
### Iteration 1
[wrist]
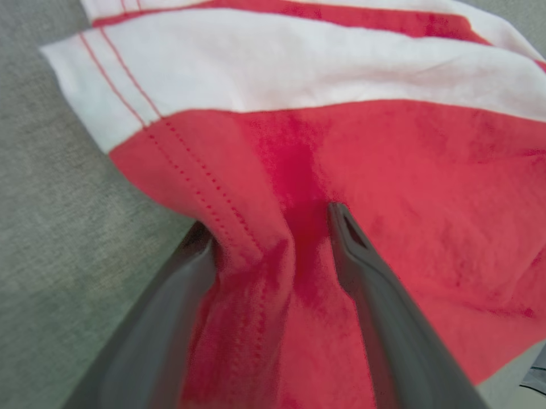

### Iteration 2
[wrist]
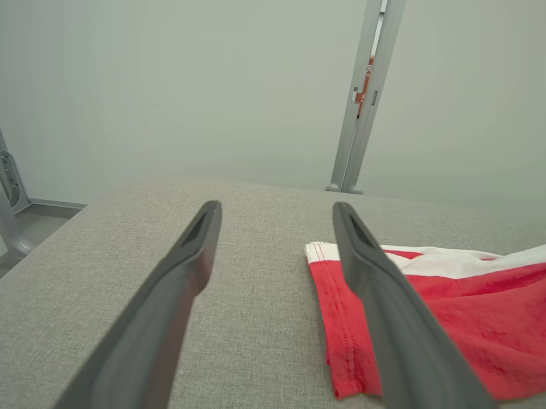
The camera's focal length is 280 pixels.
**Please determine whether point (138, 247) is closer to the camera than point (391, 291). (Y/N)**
N.

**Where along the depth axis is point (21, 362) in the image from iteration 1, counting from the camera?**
8.5 cm.

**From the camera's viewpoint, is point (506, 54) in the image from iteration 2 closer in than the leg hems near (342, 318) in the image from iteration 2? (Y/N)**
N.

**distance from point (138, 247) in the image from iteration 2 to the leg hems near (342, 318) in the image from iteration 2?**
23.4 cm.

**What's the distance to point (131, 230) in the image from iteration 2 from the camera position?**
34.4 cm.

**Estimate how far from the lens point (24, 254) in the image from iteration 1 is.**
8.5 cm.

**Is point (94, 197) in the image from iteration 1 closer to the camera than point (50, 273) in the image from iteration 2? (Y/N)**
Y.

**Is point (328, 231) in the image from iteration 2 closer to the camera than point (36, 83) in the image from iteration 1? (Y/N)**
N.

